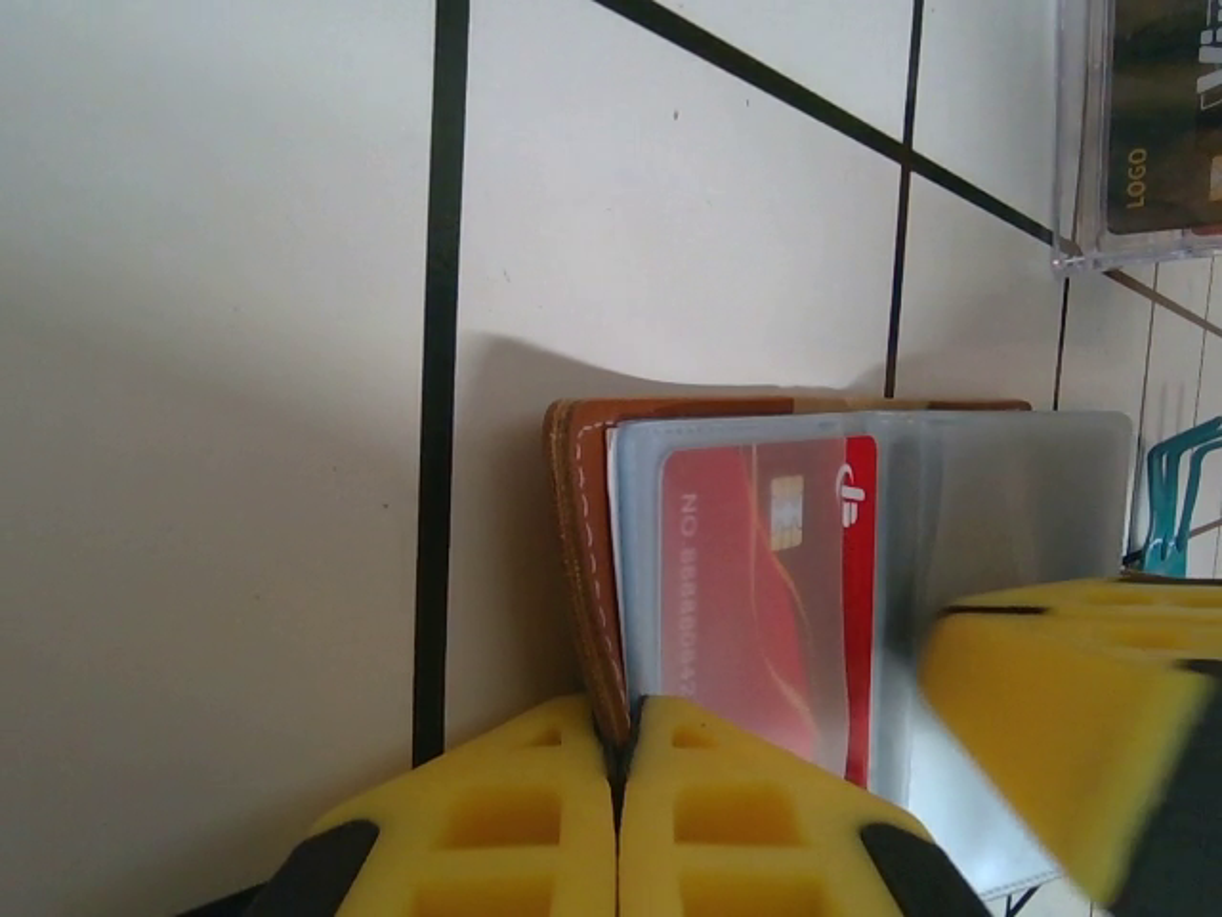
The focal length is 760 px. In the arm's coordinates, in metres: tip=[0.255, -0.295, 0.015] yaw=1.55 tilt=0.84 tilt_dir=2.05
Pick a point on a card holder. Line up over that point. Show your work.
Card holder: pixel (583, 553)
Going straight down, the gripper lands at: (575, 717)
Gap right in the image ≈ -0.009 m
Gap up in the image ≈ 0.025 m
Image right, in the arm's axes = (cos(yaw), sin(yaw)) = (cos(1.55), sin(1.55)) = (0.021, 1.000)
Image up, in the arm's axes = (-sin(yaw), cos(yaw)) = (-1.000, 0.021)
Move = gap right · image right + gap up · image up = -0.009 · (0.021, 1.000) + 0.025 · (-1.000, 0.021) = (-0.025, -0.008) m
Target = tip + move = (0.255, -0.295) + (-0.025, -0.008) = (0.230, -0.303) m
Distance to move = √((-0.025)² + (-0.008)²) = 0.026 m
Lined up to begin with (within 0.02 m)? 0.026 ≥ 0.02, so no
